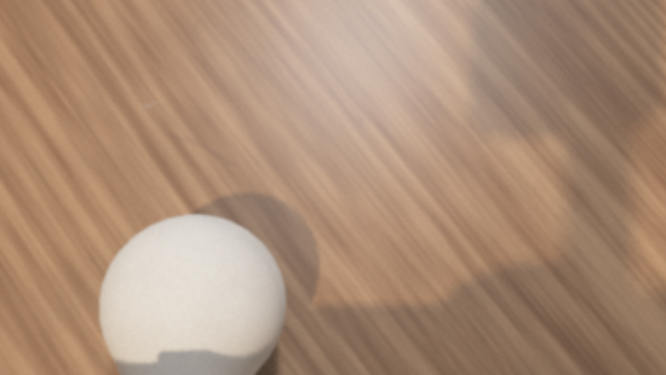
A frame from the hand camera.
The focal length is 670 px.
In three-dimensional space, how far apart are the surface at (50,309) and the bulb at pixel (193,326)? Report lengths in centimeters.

5.4 cm

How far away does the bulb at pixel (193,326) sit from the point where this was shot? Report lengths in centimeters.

12.4 cm

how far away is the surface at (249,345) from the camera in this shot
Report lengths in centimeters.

13.0 cm

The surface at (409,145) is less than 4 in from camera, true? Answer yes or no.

No

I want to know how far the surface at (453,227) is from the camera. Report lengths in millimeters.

170 mm

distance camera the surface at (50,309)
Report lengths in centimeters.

16.0 cm

